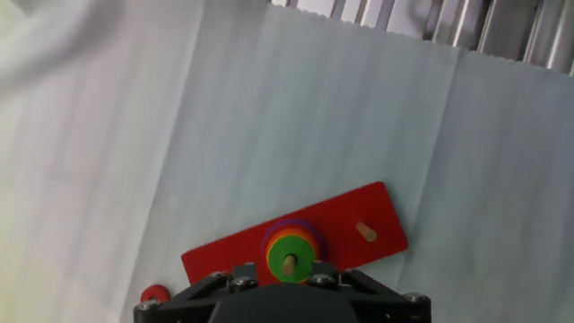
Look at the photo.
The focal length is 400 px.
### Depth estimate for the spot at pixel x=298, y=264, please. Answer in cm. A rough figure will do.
about 30 cm

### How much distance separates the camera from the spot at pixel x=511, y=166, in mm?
about 337 mm

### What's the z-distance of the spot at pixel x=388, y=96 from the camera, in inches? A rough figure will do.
about 14 in

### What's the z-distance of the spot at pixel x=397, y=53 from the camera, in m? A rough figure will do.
about 0.35 m

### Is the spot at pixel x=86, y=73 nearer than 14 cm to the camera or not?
no

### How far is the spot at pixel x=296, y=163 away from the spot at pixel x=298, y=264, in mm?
about 88 mm

